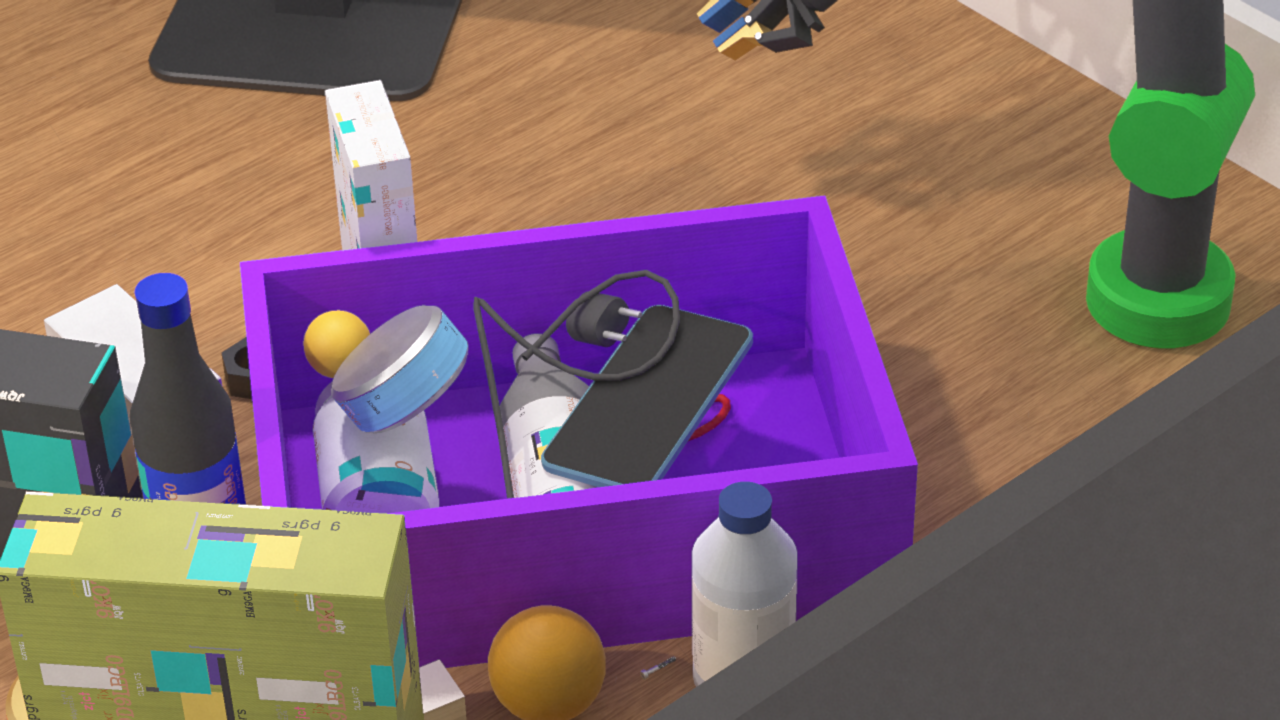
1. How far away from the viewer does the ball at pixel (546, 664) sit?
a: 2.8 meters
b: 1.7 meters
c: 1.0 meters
b
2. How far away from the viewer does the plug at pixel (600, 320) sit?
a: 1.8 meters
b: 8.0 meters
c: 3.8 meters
a
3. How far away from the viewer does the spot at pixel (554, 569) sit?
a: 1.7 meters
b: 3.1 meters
a
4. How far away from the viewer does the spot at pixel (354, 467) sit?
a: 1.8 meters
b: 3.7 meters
a
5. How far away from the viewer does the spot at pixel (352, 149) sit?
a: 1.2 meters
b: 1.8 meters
b
